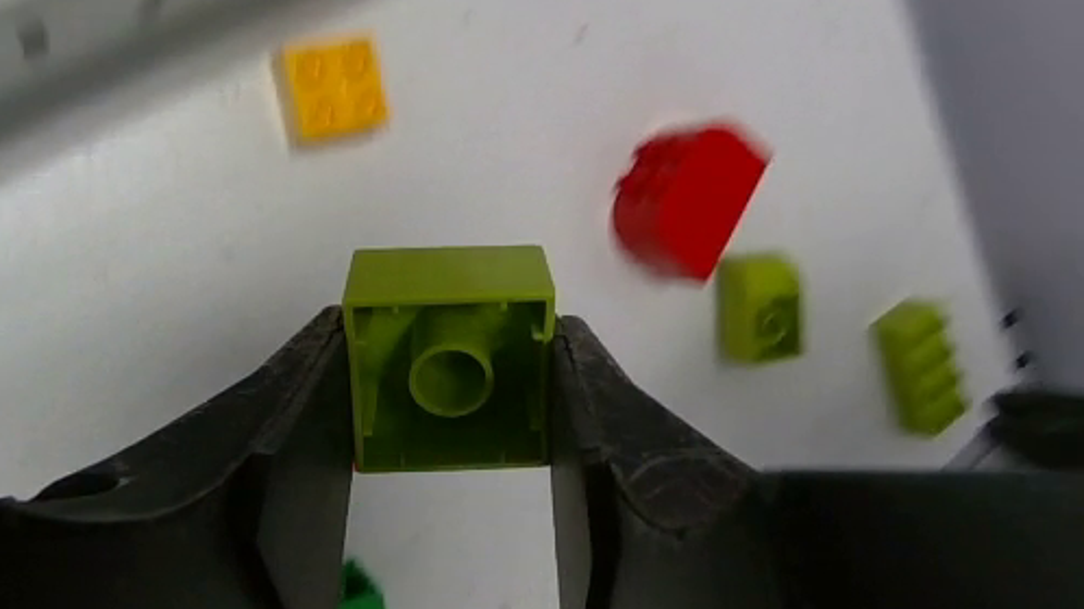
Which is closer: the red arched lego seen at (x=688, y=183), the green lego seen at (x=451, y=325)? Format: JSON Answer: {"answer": "green lego"}
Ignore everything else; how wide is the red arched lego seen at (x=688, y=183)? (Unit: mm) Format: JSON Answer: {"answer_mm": 48}
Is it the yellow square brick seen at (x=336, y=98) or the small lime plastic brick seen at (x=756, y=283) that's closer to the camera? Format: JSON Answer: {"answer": "yellow square brick"}
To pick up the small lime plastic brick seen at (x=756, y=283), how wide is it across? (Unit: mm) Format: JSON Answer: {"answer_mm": 38}
